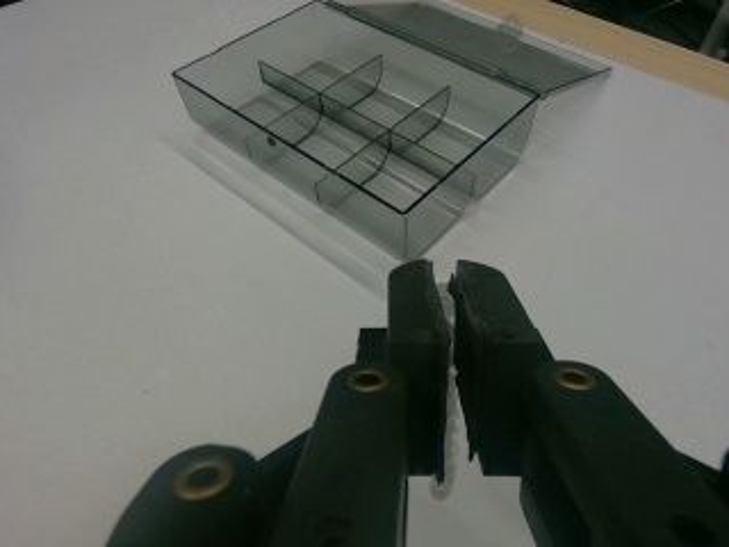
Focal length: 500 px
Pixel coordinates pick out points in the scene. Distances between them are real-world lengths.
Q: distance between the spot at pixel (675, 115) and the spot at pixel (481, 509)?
around 294 millimetres
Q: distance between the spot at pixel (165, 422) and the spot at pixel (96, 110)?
around 250 millimetres
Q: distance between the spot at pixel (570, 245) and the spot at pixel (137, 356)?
around 226 millimetres
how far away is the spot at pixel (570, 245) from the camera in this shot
around 263 millimetres
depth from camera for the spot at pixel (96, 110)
around 361 millimetres
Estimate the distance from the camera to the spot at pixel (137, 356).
around 239 millimetres
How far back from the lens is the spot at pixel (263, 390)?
around 224 millimetres
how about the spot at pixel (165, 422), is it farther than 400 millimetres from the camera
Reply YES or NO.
NO
